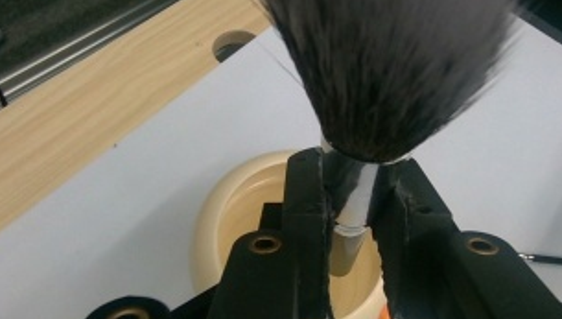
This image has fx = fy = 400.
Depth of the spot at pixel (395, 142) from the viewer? Its depth is about 7.1 cm.
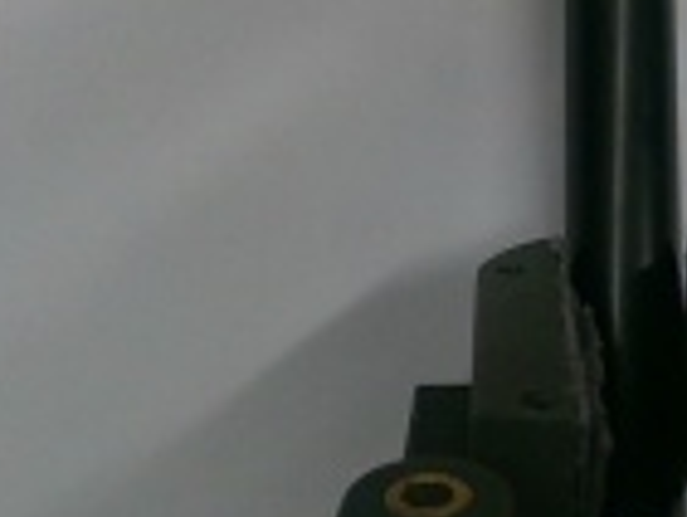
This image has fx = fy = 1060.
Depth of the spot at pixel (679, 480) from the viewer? Its depth is about 8.4 cm.
